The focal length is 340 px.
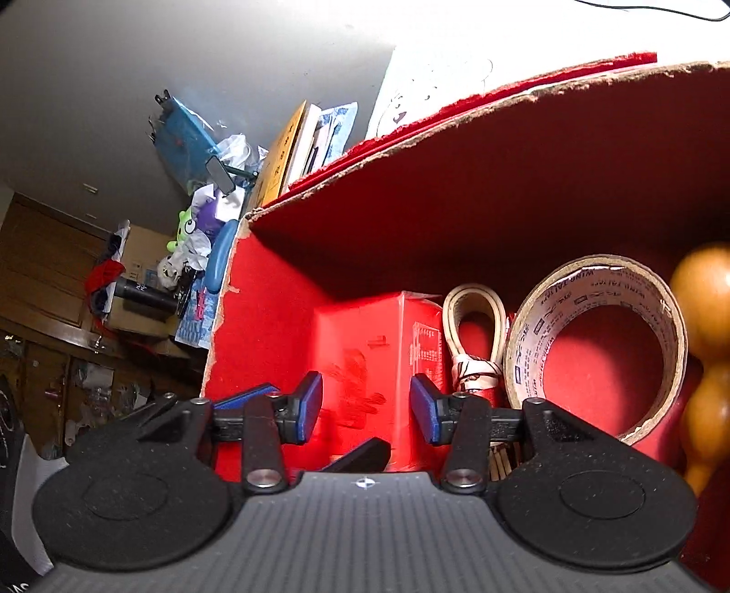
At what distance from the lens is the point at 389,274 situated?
266mm

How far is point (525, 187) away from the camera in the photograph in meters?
0.129

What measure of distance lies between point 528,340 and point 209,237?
73.9 cm

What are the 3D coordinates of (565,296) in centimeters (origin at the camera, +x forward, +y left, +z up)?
(14.7, -9.7, 0.0)

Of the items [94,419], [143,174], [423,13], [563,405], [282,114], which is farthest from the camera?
[94,419]

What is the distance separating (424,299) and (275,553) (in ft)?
0.597

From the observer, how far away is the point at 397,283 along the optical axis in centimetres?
26.3

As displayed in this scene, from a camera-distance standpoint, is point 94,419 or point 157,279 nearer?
point 157,279

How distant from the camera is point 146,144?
2.617 feet

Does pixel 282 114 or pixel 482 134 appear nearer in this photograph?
pixel 482 134

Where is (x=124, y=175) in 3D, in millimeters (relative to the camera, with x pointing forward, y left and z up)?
(1004, 932, 463)

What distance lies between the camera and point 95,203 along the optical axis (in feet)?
4.358

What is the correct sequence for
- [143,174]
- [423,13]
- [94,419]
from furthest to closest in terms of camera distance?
[94,419] → [143,174] → [423,13]

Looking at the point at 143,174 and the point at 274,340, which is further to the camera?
the point at 143,174

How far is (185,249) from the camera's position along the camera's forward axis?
0.812 meters

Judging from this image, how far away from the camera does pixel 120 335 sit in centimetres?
108.3

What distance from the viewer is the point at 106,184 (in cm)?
109.6

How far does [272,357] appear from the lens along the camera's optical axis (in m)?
0.224

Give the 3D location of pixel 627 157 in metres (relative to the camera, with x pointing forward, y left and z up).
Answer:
(0.093, -0.098, 0.053)

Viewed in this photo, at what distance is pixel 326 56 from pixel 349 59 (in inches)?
1.62

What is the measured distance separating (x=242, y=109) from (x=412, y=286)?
62.7cm

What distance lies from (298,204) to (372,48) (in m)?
0.441
